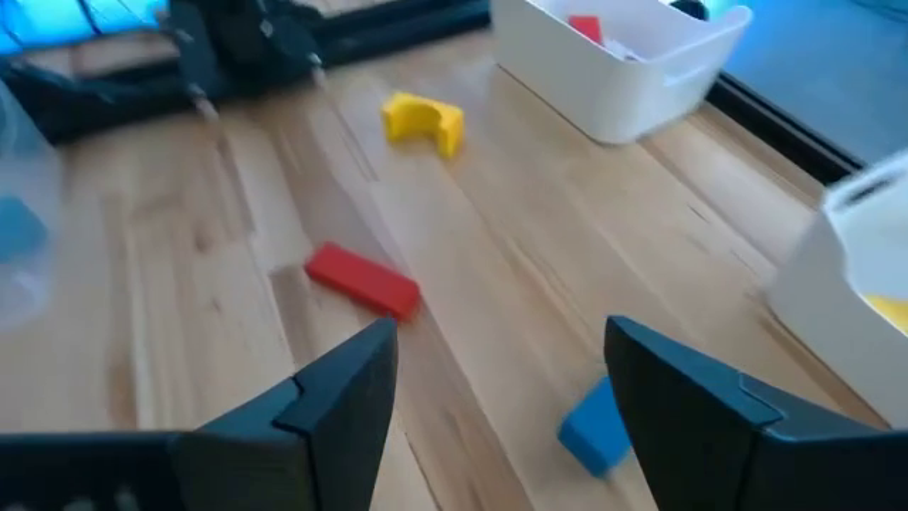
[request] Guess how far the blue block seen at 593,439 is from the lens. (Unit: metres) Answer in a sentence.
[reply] Along the camera's viewing axis, the blue block seen at 593,439 is 0.218 m out.
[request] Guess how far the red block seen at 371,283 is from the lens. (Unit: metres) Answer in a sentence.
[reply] Along the camera's viewing axis, the red block seen at 371,283 is 0.292 m out.
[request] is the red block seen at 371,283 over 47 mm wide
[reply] No
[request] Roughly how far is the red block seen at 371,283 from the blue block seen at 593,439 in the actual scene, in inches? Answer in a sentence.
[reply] Going straight from the red block seen at 371,283 to the blue block seen at 593,439 covers 6.2 in.
